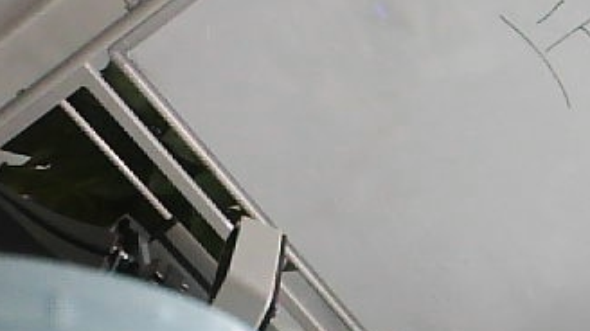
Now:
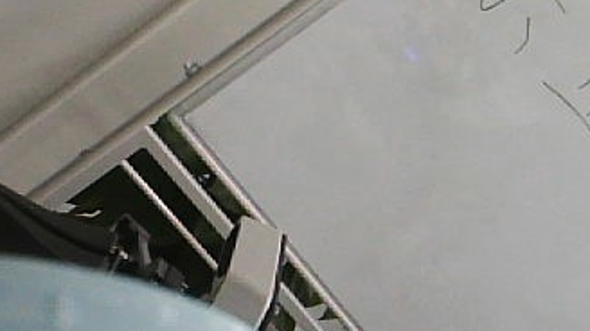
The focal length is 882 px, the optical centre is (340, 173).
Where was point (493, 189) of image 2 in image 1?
[450, 129]
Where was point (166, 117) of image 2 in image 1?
[114, 61]
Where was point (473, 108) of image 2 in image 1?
[429, 44]
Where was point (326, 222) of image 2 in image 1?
[278, 164]
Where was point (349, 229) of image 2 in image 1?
[302, 171]
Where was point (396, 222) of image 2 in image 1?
[351, 163]
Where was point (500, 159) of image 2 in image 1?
[457, 97]
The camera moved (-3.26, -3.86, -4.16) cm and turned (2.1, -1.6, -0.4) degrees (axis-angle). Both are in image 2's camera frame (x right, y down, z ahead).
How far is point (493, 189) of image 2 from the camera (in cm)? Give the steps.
In image 1: (450, 129)
Lens distortion: small
With the camera's turn undone = (450, 129) rotated by (-2.1, 1.6, 0.4) degrees = (475, 162)
Parallax in y = 162 − 189 = -27 px
Pixels from centre = 162 − 173 = -11 px
Depth = (focal length × move down − pixels from centre × move ahead) ÷ parallax = (882 × (-3.86) − (-11) × (-4.16)) ÷ (-27) = (-3404.52 − 45.76) ÷ (-27) = -3450.28 ÷ (-27) = 127.8 cm
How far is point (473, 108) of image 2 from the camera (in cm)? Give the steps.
In image 1: (429, 44)
Lens distortion: small
With the camera's turn undone = (429, 44) rotated by (-2.1, 1.6, 0.4) degrees = (454, 77)
Parallax in y = 77 − 108 = -31 px
Pixels from centre = 77 − 173 = -96 px
Depth = (focal length × move down − pixels from centre × move ahead) ÷ parallax = (882 × (-3.86) − (-96) × (-4.16)) ÷ (-31) = (-3404.52 − 399.36) ÷ (-31) = -3803.88 ÷ (-31) = 122.7 cm
